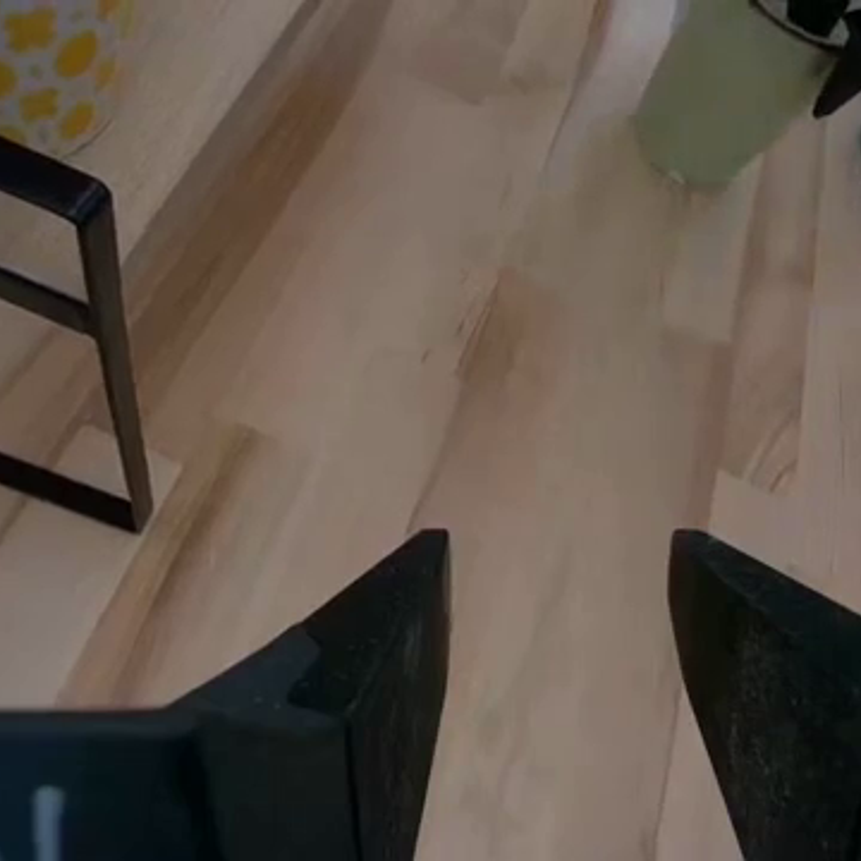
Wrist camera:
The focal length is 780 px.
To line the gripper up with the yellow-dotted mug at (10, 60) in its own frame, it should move 0.112 meters to the left and 0.075 meters up.
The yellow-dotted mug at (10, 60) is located 0.156 meters from the end effector's fingertips.
